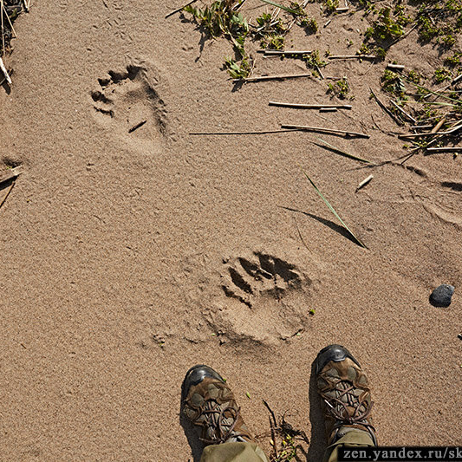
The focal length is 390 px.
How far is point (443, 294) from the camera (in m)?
2.39
